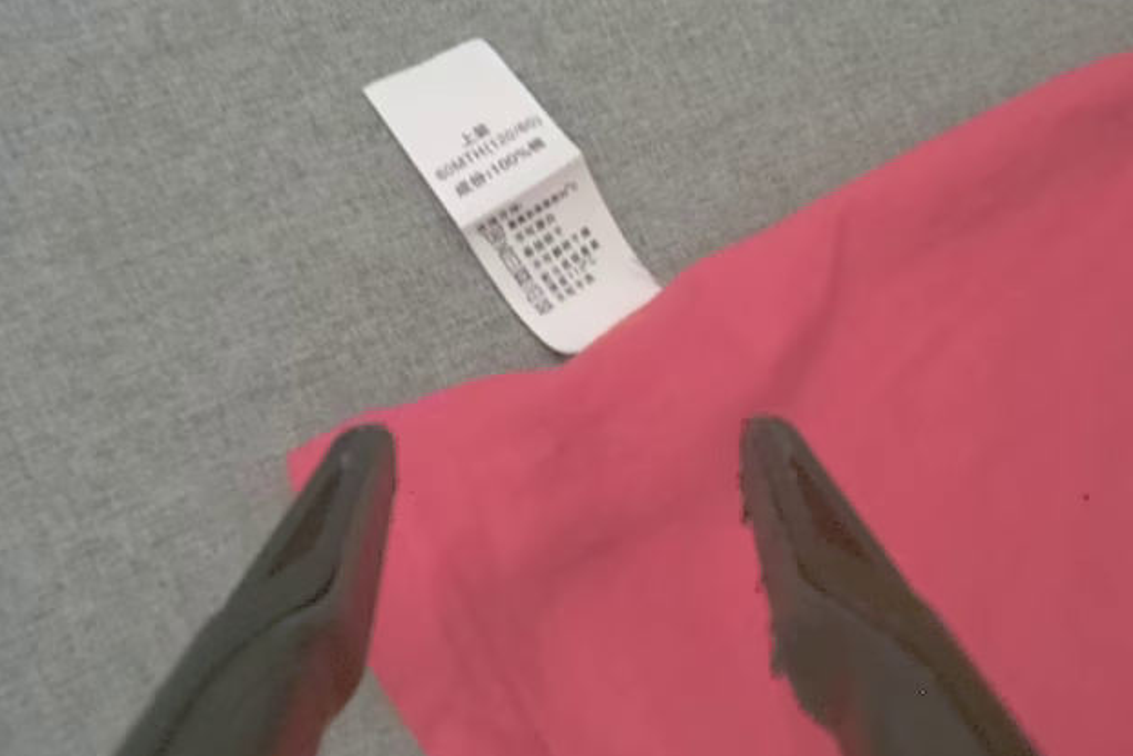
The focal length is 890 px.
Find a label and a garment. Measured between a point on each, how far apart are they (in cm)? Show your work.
Label: pixel (511, 196), depth ~ 15.7 cm
Garment: pixel (1040, 404), depth ~ 17.4 cm
Offset across the image ~ 10.9 cm
Depth offset = 17.4 - 15.7 = 1.7 cm
Distance = sqrt(offset across the image**2 + depth offset**2) = sqrt(10.9**2 + 1.7**2) = 11.0 cm
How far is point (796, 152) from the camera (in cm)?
17.8
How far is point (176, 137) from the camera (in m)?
0.153
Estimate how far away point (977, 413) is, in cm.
17.2
